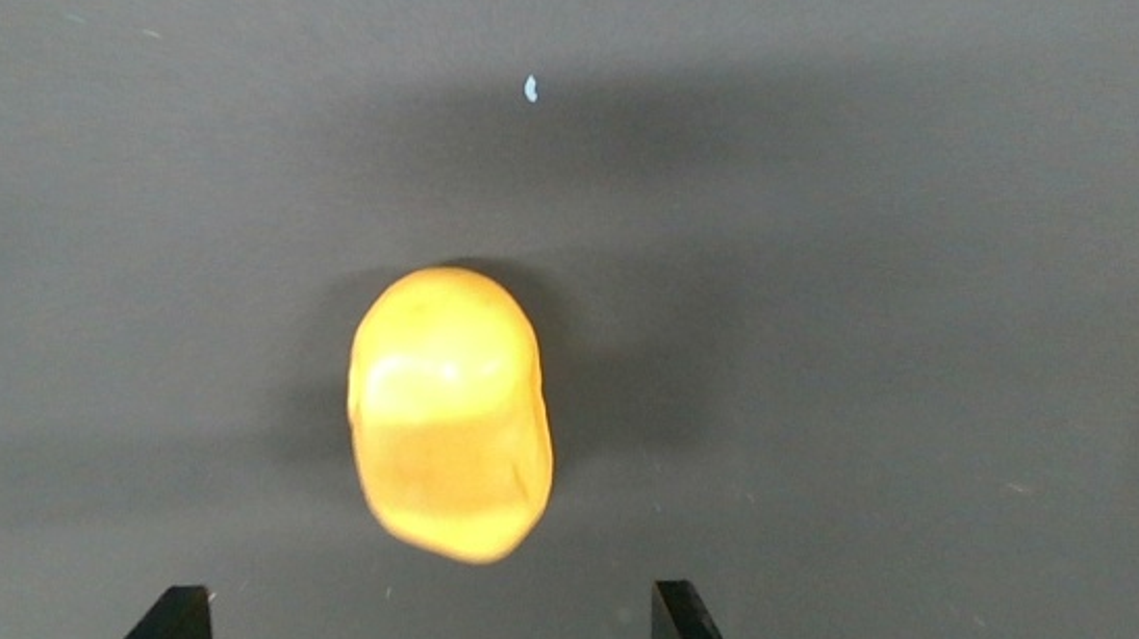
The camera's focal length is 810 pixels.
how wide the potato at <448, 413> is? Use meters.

0.053 meters

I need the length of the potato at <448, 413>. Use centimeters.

8.2 centimeters

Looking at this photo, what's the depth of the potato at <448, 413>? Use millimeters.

204 millimeters

